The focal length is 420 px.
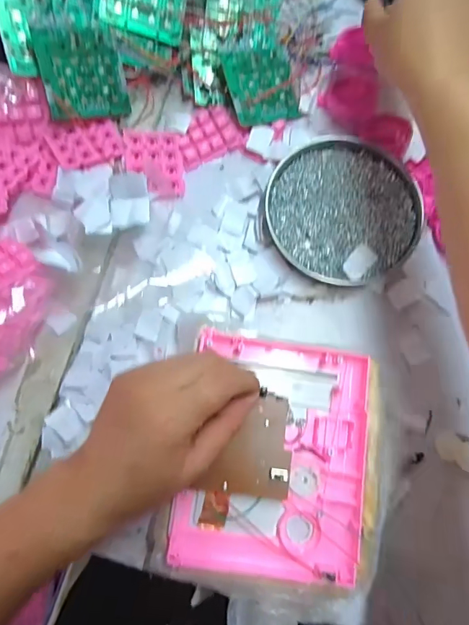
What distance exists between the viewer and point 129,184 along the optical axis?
349mm

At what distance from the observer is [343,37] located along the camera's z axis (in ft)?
1.348

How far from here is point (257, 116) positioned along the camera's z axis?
1.287 ft

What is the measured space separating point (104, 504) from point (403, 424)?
245mm

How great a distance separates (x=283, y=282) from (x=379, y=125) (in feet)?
0.561

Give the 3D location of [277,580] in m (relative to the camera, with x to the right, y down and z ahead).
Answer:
(0.030, 0.186, 0.293)

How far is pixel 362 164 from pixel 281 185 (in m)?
0.078

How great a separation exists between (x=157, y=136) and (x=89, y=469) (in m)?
0.287

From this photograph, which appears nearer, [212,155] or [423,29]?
[423,29]

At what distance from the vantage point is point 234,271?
1.230 feet

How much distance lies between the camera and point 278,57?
15.79 inches

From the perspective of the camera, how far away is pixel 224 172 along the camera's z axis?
0.398 m

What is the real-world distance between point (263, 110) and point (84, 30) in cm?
16.5

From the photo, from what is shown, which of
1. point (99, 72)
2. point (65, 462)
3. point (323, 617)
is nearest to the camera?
point (65, 462)

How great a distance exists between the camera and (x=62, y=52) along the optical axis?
0.349 m

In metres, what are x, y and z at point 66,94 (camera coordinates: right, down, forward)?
(-0.142, -0.183, 0.356)

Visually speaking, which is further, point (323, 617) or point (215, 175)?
point (215, 175)

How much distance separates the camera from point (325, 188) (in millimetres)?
389

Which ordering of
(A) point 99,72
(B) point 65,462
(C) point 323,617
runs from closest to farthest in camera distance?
(B) point 65,462 < (C) point 323,617 < (A) point 99,72

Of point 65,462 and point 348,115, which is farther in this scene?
point 348,115

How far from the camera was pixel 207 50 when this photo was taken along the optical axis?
39.5cm

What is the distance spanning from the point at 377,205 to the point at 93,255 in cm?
25.5

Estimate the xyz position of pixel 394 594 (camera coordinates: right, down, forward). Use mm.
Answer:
(123, 217, 326)
